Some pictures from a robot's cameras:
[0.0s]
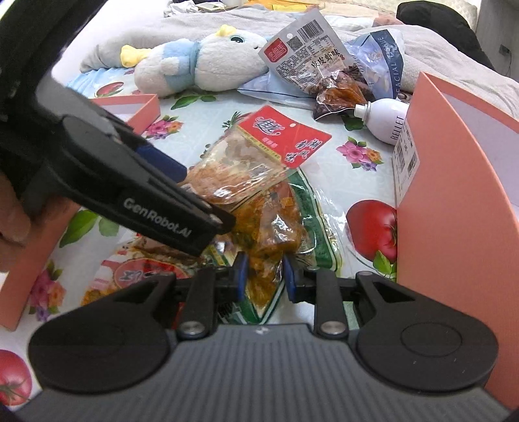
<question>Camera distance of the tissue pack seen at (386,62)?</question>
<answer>27.1 centimeters</answer>
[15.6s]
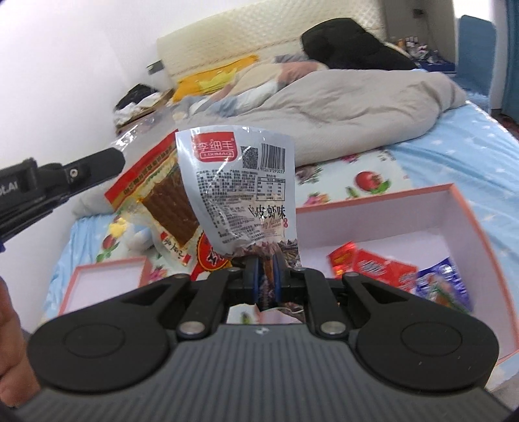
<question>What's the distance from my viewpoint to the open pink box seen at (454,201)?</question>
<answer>31.6 centimeters</answer>
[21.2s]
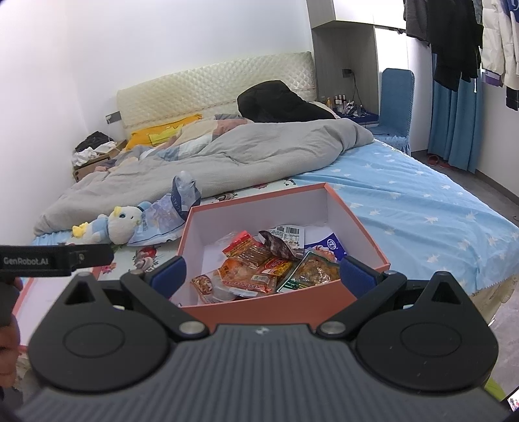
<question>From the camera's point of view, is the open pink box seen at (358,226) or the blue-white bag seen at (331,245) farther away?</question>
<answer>The blue-white bag</answer>
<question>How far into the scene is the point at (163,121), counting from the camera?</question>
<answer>192.7 centimeters</answer>
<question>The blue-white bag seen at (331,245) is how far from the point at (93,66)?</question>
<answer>255.3 centimeters</answer>
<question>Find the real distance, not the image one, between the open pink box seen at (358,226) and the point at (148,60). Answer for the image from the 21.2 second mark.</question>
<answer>224.8 centimeters</answer>
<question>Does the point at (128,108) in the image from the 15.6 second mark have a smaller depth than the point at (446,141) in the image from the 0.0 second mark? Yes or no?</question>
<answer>No</answer>
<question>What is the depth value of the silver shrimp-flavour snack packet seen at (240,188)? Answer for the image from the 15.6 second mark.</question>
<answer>15.0 centimeters</answer>
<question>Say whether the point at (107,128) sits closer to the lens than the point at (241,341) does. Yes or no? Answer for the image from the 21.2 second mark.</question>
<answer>No</answer>
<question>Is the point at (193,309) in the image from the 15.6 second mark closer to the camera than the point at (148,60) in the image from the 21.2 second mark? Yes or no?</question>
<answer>Yes</answer>
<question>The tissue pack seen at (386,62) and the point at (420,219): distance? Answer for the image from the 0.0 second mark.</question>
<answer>25.5 centimeters</answer>
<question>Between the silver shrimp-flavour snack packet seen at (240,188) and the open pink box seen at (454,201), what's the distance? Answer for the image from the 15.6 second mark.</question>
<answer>37.9 centimeters</answer>
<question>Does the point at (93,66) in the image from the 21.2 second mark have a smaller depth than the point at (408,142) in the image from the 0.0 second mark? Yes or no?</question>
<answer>No</answer>
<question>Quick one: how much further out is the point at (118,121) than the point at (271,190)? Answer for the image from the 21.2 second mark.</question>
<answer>113.7 centimeters</answer>
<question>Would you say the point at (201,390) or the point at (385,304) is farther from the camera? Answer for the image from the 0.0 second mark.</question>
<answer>The point at (385,304)</answer>
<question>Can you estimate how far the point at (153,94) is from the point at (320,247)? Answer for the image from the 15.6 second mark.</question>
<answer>191.8 centimeters</answer>
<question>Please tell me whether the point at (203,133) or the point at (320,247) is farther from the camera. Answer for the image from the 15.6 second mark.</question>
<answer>The point at (320,247)</answer>
